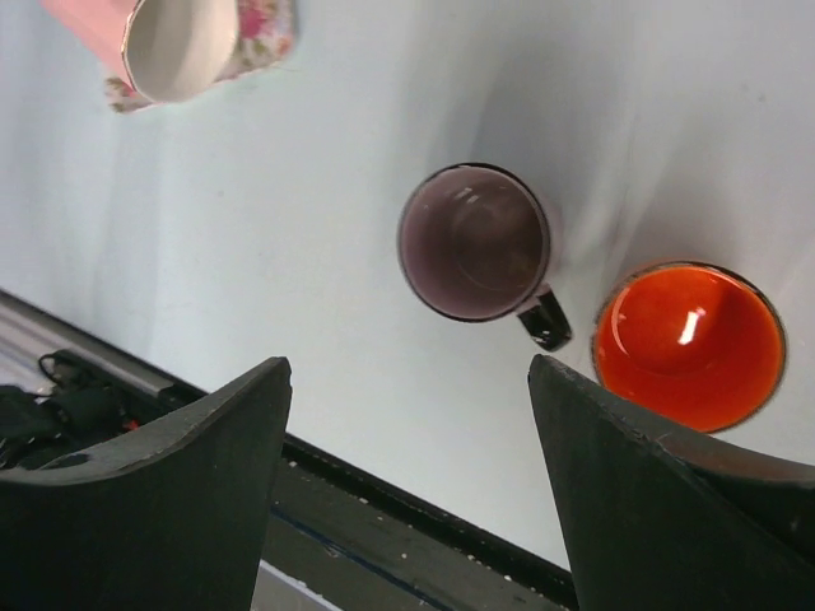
To extend this photo's scene beyond the orange mug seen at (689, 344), continuing away from the gripper, should I add canvas on the right or left edge?
right
To grab the orange mug, should the gripper head left or right in the camera's view?
right
